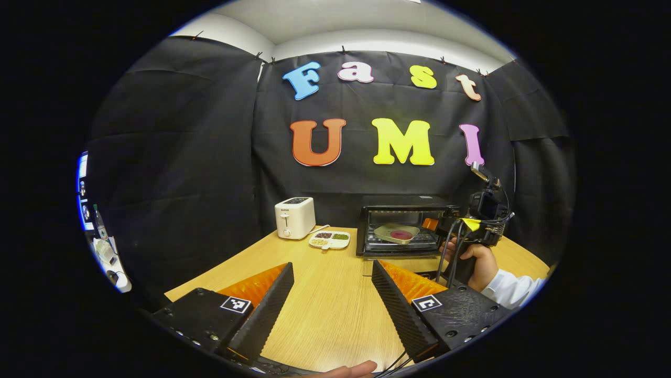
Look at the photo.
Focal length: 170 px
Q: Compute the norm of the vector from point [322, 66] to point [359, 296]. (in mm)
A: 1324
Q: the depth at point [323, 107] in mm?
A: 853
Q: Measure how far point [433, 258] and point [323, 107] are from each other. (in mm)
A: 983
